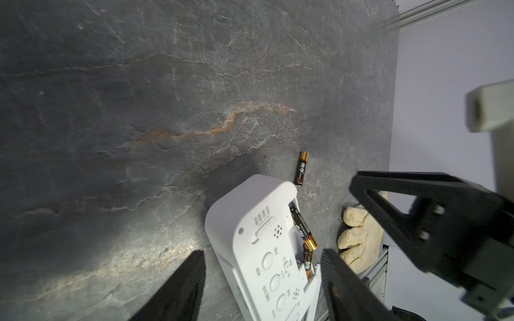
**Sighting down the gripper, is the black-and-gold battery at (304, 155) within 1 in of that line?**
no

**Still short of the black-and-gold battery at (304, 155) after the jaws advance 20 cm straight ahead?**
no

